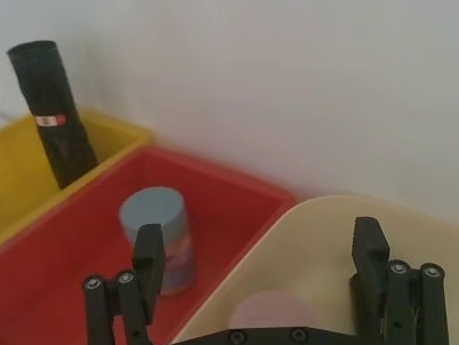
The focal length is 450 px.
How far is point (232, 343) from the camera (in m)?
0.114
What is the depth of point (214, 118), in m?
0.409
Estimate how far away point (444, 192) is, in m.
0.307
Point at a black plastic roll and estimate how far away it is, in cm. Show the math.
Pixel: (37, 62)
Edges: (34, 119), (75, 104)
Size in the image = √((75 - 34)² + (119 - 104)²) = 44 px
Physical size ≈ 4.1 cm
Depth = focal length × physical size / size in the image = 450 × 4.1 / 44 = 41.9 cm
